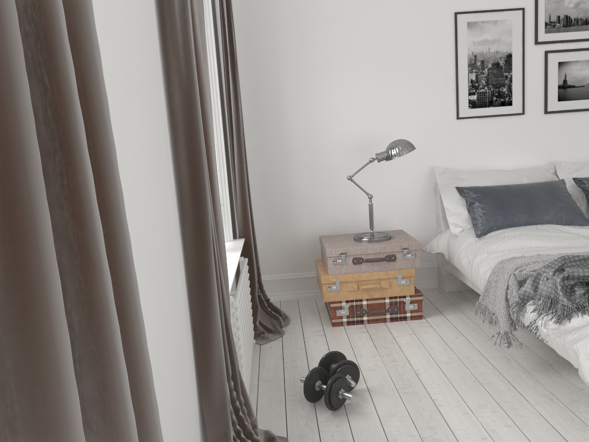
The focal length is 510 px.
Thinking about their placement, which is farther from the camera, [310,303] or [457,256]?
[310,303]

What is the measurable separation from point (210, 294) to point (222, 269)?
0.88ft

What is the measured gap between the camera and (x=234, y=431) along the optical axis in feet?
6.24

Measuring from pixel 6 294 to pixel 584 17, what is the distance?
4.68 metres

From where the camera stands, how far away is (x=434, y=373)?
2.76m

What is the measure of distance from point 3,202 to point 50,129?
0.11 metres

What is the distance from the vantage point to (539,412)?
7.64 feet

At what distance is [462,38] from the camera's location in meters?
3.96

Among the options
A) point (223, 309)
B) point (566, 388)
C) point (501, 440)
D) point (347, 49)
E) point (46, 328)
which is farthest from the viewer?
point (347, 49)

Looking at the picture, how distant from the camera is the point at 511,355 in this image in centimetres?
291

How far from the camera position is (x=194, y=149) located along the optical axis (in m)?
1.63

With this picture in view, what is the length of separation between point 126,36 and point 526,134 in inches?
145

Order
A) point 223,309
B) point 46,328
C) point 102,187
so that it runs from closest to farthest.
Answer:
point 46,328 < point 102,187 < point 223,309

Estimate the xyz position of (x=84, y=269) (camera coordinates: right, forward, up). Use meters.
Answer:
(-0.17, 0.42, -0.04)

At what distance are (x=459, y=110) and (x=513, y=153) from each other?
0.58 m

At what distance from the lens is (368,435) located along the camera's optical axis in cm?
224

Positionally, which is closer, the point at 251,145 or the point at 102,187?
the point at 102,187

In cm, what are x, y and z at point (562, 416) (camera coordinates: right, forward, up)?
(120, 228, -87)

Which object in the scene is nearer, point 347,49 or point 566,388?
point 566,388

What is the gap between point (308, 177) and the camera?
4.08 meters

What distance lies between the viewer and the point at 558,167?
4.03 m

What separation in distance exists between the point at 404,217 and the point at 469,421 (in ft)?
6.87

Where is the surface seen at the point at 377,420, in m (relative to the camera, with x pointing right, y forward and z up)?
(0.38, 2.36, -0.92)
